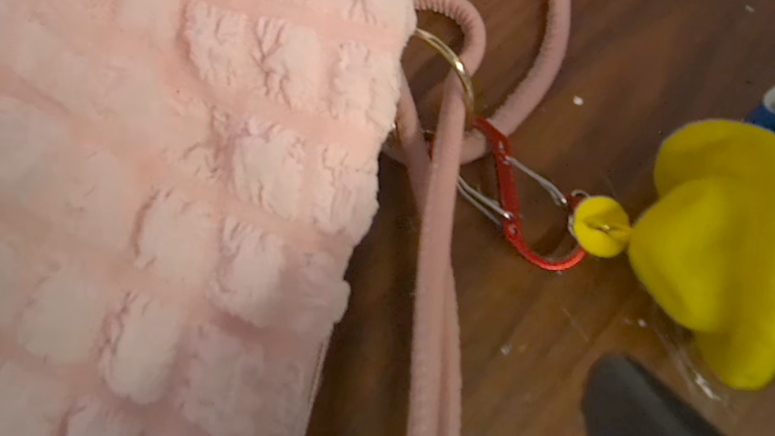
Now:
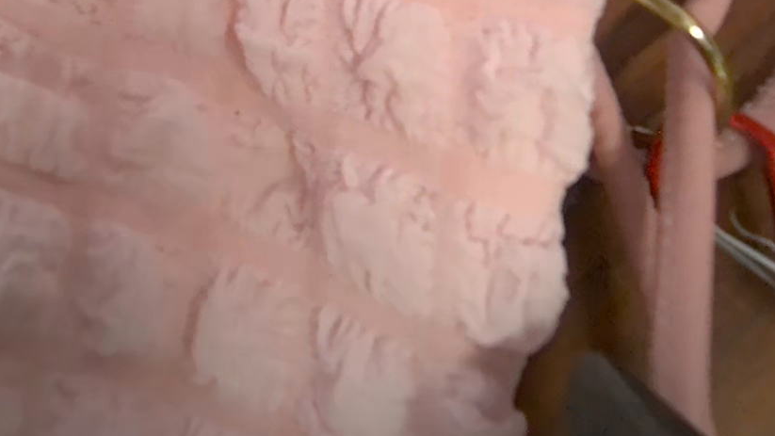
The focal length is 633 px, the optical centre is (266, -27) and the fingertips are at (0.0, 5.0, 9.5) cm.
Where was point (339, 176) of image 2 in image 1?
[246, 129]
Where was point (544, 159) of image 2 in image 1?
[369, 122]
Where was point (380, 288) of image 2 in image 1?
[267, 199]
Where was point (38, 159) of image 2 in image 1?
[56, 93]
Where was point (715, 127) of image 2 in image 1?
[466, 121]
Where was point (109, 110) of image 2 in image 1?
[99, 73]
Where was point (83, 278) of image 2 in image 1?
[73, 179]
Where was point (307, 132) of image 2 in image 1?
[225, 105]
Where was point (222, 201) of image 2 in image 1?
[162, 150]
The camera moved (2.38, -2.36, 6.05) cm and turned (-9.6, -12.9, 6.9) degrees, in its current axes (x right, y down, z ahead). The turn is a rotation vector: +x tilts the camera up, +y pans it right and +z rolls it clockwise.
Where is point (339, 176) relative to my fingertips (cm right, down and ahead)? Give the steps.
Same point in image 1: (246, 129)
Lens distortion: small
Without the rotation = (246, 129) rotated by (9.6, 12.9, -6.9) degrees = (401, 15)
Shift in y = 15 − 176 = -161 px
Pixels from centre = 15 − (-27) = 42 px
Depth = (focal length × move down − pixels from centre × move ahead) ÷ shift = (633 × (-2.36) − 42 × 6.05) ÷ (-161) = (-1493.88 − 254.1) ÷ (-161) = -1747.98 ÷ (-161) = 10.9 cm
Right of the camera ≈ 1.2 cm
Down from the camera ≈ 3.2 cm
From the fingertips = (right, down, depth) − fingertips = (1.2, 3.2, 10.9) − (0.0, 5.0, 9.5) = (1.2, -1.8, 1.4) cm
Between the fingers? no
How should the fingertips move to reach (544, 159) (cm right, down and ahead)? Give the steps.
Same point in image 1: (369, 122)
Lens distortion: small
Without the rotation = (369, 122) rotated by (9.6, 12.9, -6.9) degrees = (531, -3)
Shift in y = -3 − 159 = -162 px
Pixels from centre = -3 − (-27) = 24 px
Depth = (focal length × move down − pixels from centre × move ahead) ÷ shift = (633 × (-2.36) − 24 × 6.05) ÷ (-162) = (-1493.88 − 145.2) ÷ (-162) = -1639.08 ÷ (-162) = 10.1 cm
Right of the camera ≈ 4.4 cm
Down from the camera ≈ 2.8 cm
From the fingertips = (right, down, depth) − fingertips = (4.4, 2.8, 10.1) − (0.0, 5.0, 9.5) = (4.4, -2.2, 0.6) cm
Between the fingers? no
